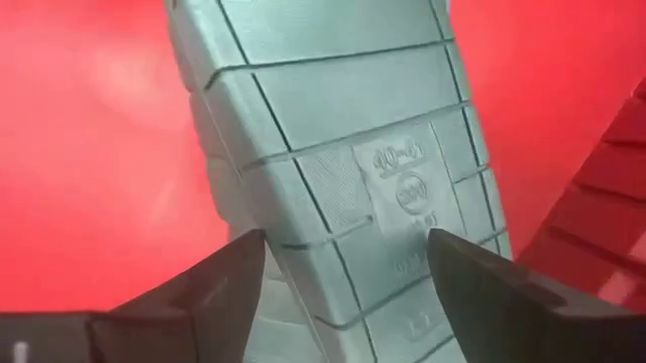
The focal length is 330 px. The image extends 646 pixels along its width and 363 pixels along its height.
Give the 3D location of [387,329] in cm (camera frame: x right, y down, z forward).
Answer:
(2.3, 4.9, 10.9)

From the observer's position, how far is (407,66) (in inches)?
4.62

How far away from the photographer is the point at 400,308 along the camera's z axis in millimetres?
111

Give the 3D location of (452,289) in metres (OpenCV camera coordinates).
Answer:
(0.037, 0.030, 0.091)

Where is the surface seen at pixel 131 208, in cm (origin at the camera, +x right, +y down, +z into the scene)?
(-10.7, 1.4, 18.5)

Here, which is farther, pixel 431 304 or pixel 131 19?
pixel 131 19

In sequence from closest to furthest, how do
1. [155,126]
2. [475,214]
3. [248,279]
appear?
[248,279] < [475,214] < [155,126]

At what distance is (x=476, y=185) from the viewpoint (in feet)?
0.427

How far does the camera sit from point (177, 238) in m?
0.193

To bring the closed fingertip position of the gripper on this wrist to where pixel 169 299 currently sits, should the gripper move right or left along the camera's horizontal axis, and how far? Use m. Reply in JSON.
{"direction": "left", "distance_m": 0.038}

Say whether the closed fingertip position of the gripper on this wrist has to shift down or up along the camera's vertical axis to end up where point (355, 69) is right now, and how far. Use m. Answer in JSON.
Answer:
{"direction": "up", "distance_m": 0.056}

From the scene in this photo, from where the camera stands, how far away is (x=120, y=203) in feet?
0.600

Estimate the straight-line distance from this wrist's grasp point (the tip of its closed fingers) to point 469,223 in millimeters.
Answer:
51

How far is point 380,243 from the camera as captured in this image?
108 millimetres

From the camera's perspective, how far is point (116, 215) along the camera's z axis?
0.604 feet

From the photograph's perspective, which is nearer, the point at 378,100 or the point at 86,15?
the point at 378,100

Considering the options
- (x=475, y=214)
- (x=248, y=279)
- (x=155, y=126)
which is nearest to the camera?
(x=248, y=279)

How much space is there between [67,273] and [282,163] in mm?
170

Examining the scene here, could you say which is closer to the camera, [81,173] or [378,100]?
[378,100]

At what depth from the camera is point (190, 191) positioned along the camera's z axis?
0.188 meters

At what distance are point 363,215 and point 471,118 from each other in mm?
64

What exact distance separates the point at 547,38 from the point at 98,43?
0.261 m

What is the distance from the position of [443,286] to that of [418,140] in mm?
51

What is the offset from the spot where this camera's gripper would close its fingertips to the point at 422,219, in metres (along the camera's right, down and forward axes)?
(0.026, -0.006, 0.008)

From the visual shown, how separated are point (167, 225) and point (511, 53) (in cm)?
23.5

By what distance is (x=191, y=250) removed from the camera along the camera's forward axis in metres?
0.196

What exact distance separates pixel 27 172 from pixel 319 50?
0.568 ft
